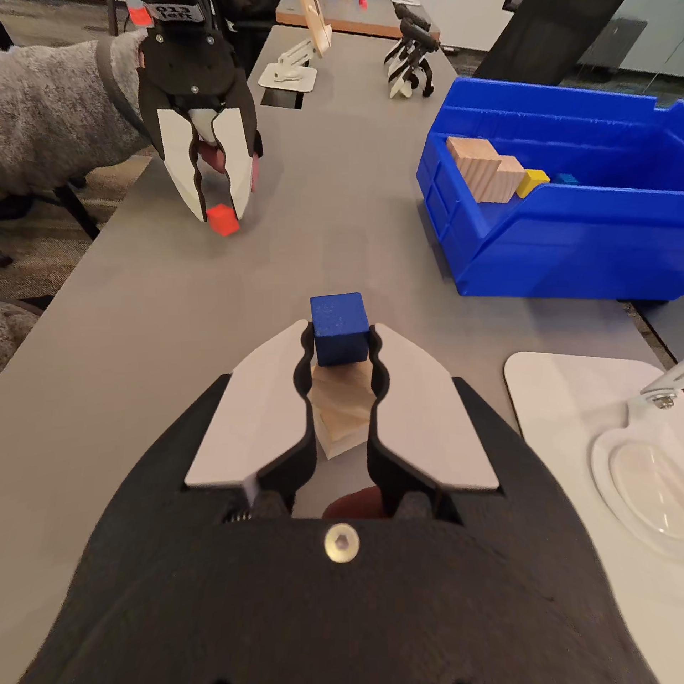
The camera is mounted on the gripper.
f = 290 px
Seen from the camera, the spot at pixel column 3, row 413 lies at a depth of 20 centimetres.
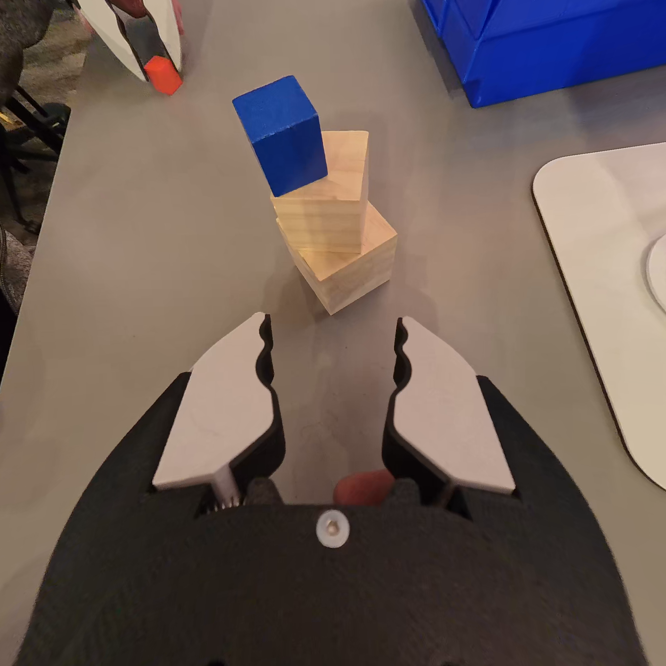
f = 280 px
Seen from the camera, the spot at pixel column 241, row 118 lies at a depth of 10 centimetres.
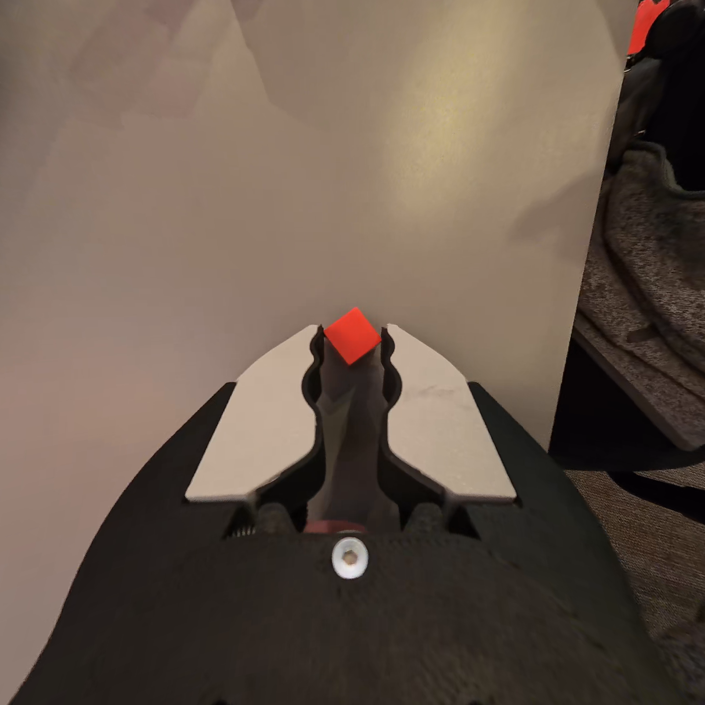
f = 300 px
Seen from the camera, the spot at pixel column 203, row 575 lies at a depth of 5 centimetres.
